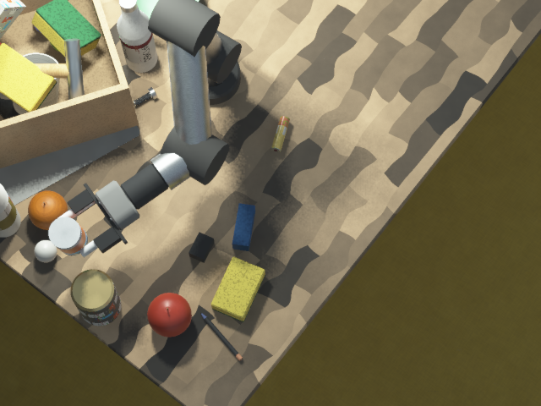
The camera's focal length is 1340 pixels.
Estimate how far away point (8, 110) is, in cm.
248.1
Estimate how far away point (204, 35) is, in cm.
217.2
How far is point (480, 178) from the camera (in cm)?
327.8
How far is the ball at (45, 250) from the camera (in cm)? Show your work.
Real span ≈ 3.7 cm
Edge pixels: (45, 240), (45, 261)
Span in the image = 261 − 240 = 21 px
Depth = focal length × real span ÷ span in the image = 1340 × 3.7 ÷ 21 = 236.1 cm
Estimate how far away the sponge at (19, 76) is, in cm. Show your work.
Real span ≈ 7.4 cm
Edge pixels: (6, 96), (30, 61)
Span in the image = √((30 − 6)² + (96 − 61)²) = 42 px
Depth = focal length × real span ÷ span in the image = 1340 × 7.4 ÷ 42 = 236.1 cm
